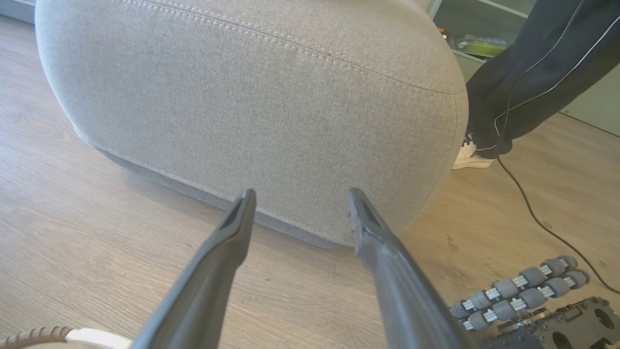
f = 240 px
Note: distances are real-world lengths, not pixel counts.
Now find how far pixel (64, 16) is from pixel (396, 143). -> 0.395 m
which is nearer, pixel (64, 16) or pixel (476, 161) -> pixel (64, 16)
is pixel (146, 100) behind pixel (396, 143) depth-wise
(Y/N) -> Y
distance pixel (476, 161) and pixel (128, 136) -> 0.912 m
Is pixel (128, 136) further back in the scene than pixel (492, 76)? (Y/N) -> N
